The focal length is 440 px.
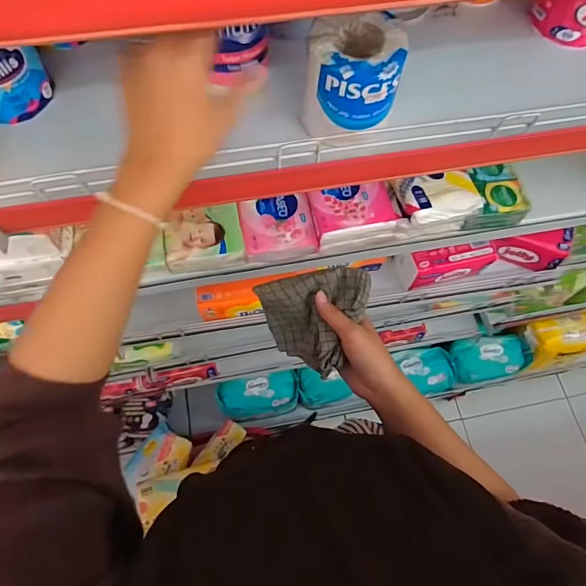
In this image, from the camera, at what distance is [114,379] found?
3.432 ft

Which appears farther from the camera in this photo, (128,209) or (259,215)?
(259,215)

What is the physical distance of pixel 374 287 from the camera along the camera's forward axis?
0.896m

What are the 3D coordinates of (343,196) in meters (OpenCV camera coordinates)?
(0.072, -0.139, 0.630)

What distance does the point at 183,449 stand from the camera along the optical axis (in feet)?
3.585

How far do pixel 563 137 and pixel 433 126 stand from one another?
0.431 m

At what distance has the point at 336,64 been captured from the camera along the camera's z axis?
1.278 ft

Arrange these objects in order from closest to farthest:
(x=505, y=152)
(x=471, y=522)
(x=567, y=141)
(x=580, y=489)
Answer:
1. (x=471, y=522)
2. (x=567, y=141)
3. (x=505, y=152)
4. (x=580, y=489)

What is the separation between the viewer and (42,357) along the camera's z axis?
33.0 cm

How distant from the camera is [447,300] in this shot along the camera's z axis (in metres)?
0.984

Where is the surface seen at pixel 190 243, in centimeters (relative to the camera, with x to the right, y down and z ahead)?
(-14.3, -6.9, 61.1)

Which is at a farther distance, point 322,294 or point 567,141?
point 567,141

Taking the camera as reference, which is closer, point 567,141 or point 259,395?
point 567,141

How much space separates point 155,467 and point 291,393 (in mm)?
410

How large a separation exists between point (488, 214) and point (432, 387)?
0.761 metres

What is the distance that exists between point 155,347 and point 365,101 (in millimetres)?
683

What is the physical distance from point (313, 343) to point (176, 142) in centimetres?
25.4

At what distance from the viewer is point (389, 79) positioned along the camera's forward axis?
1.300ft

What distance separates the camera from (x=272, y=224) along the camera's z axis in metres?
0.632

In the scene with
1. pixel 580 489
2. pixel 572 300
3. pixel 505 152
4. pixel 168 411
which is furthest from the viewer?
pixel 580 489

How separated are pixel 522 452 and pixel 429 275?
138.6cm

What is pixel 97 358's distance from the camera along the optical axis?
1.154ft

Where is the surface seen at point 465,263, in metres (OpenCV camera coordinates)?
(0.316, -0.055, 0.800)
